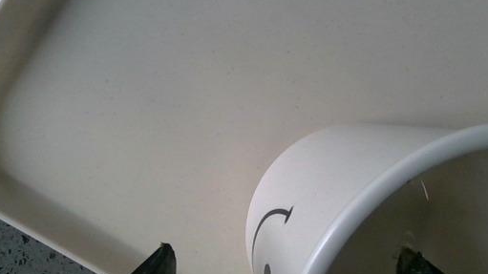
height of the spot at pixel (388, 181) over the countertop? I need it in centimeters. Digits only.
9.0
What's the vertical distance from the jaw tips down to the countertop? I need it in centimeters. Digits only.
5.9
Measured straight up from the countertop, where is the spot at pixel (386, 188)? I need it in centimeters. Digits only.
9.0
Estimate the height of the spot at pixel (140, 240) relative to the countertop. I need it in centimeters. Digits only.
0.0
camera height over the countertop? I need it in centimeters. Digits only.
15.4
